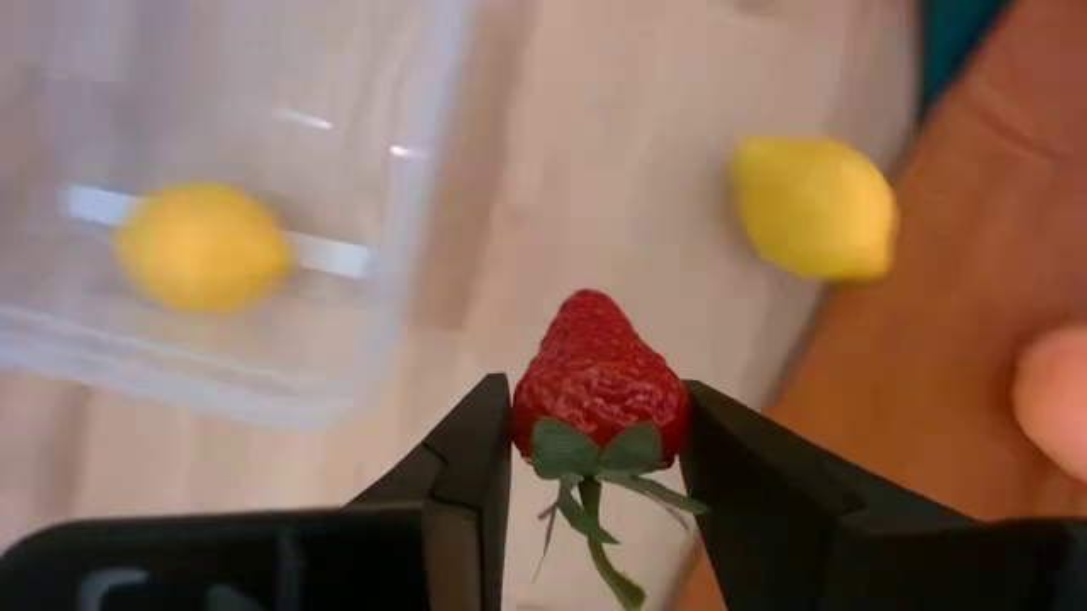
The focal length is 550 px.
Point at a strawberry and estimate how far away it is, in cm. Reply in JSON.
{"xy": [602, 401], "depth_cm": 8.9}
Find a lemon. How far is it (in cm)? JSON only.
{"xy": [201, 248], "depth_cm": 16.9}
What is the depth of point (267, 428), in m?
0.217
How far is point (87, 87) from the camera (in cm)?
20.2
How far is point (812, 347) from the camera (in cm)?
21.2
